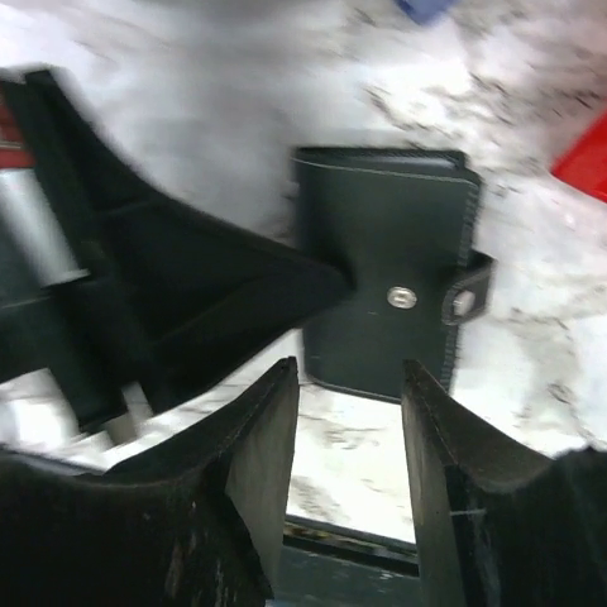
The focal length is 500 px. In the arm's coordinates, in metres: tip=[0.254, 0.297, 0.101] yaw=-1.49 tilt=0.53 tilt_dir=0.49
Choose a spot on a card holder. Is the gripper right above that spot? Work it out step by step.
Card holder: at (385, 214)
Spot straight below the gripper: (388, 300)
Gap right in the image ≈ -0.001 m
Gap up in the image ≈ 0.036 m
Image right, in the arm's axes = (cos(yaw), sin(yaw)) = (cos(-1.49), sin(-1.49)) = (0.081, -0.997)
Image up, in the arm's axes = (-sin(yaw), cos(yaw)) = (0.997, 0.081)
Move = gap right * image right + gap up * image up = -0.001 * (0.081, -0.997) + 0.036 * (0.997, 0.081) = (0.036, 0.004) m
Goal = tip + move = (0.254, 0.297) + (0.036, 0.004) = (0.290, 0.301) m
Length of the move = sqrt(0.036^2 + 0.004^2) = 0.036 m
Lined up (within 0.02 m)? 0.036 >= 0.02, so no
